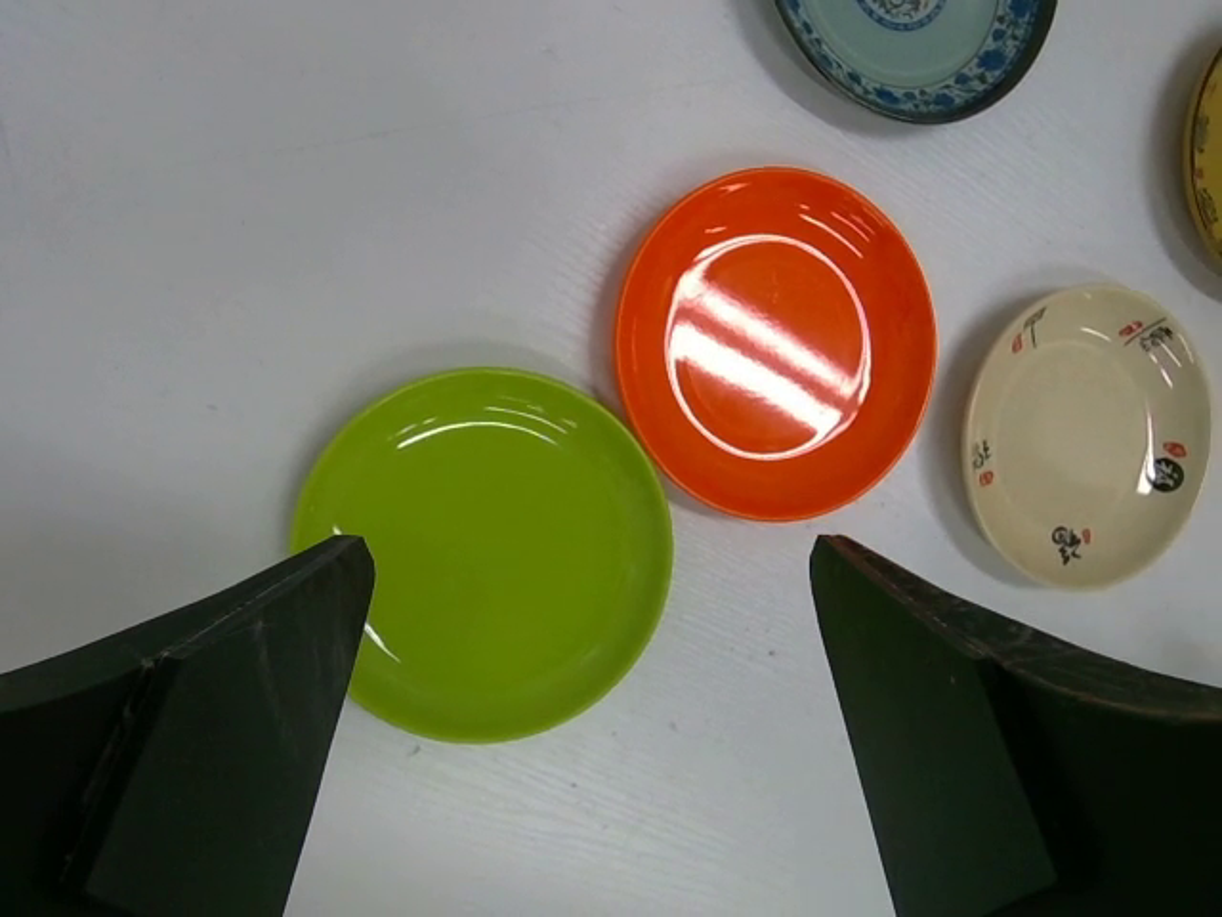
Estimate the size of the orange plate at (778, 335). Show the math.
Actual size ≈ 15.0 cm
Edges: (776, 169), (776, 520)
Size in pixels = 520 - 169 = 351 px
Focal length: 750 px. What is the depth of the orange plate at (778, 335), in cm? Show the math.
Depth = focal length × actual size / size in pixels = 750 × 15.0 / 351 = 32.1 cm
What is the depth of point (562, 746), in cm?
32.5
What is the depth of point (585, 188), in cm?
30.9
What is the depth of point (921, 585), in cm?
11.0
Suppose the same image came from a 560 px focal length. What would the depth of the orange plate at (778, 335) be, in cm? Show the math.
Depth = focal length × actual size / size in pixels = 560 × 15.0 / 351 = 23.9 cm
